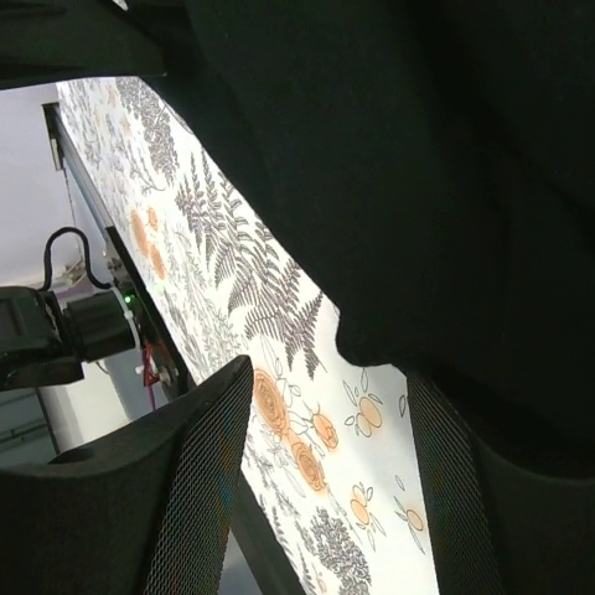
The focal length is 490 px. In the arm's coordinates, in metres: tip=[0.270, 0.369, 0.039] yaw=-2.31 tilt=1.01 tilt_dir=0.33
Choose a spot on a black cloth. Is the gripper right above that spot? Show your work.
Black cloth: pixel (495, 176)
Spot straight below the gripper: (374, 348)
Offset right in the picture ≈ 0.034 m
Offset up in the picture ≈ 0.061 m
Picture right, in the arm's axes = (cos(yaw), sin(yaw)) = (cos(-2.31), sin(-2.31)) = (-0.674, -0.739)
Picture up, in the arm's axes = (-sin(yaw), cos(yaw)) = (0.739, -0.674)
Move = offset right × picture right + offset up × picture up = 0.034 × (-0.674, -0.739) + 0.061 × (0.739, -0.674) = (0.022, -0.066) m
New position = tip + move = (0.270, 0.369) + (0.022, -0.066) = (0.292, 0.303) m
Length of the move = √(0.022² + (-0.066)²) = 0.070 m
Lined up (within 0.02 m)? 0.070 ≥ 0.02, so no
